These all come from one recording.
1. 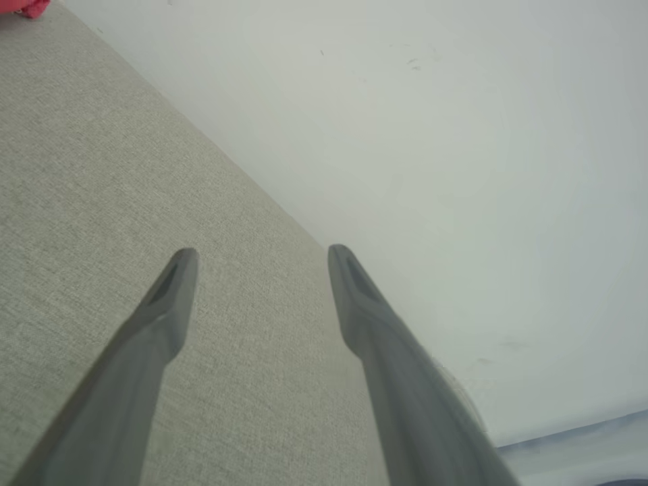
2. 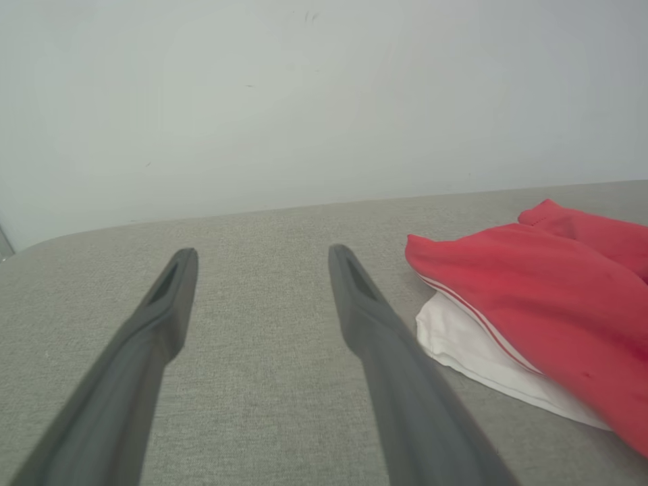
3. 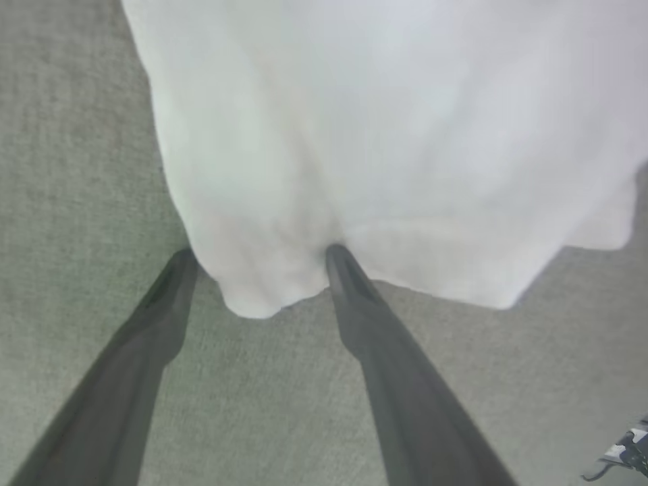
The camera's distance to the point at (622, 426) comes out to 7 in.
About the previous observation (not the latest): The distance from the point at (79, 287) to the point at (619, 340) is 18 in.
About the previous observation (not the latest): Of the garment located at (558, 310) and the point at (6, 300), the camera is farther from the point at (6, 300).
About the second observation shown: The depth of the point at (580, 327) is 9 in.
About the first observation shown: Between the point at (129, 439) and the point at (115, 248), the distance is 7 in.
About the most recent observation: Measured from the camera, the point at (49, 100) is 3 in away.
